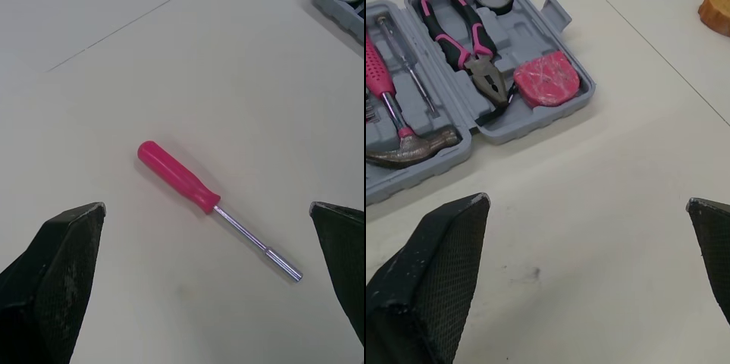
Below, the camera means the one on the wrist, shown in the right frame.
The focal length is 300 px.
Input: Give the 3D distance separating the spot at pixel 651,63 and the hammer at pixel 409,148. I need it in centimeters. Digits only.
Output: 26.5
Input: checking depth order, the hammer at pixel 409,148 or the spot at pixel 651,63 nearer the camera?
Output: hammer at pixel 409,148
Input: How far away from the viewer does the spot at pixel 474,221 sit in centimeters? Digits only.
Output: 8.9
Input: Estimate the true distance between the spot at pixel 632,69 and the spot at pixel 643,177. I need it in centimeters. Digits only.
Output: 13.1
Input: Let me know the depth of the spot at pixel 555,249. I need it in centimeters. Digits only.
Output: 23.6
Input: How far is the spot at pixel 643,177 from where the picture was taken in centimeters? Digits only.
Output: 26.8
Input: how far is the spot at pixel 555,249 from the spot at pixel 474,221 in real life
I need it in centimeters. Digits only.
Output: 15.6
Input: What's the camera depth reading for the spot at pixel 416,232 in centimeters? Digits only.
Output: 7.1
